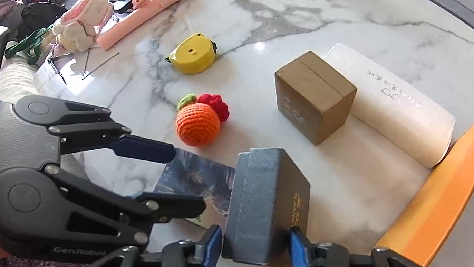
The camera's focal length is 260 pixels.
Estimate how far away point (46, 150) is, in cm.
11.5
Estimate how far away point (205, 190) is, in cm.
21.5
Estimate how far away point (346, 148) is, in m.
0.24
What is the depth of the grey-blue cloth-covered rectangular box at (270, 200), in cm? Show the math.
True size ≈ 6.3 cm
Edge pixels: (260, 265), (279, 148)
Size in the image = √((279 − 260)² + (265 − 148)²) = 119 px
Distance = focal length × true size ÷ size in the image = 260 × 6.3 ÷ 119 = 13.8 cm
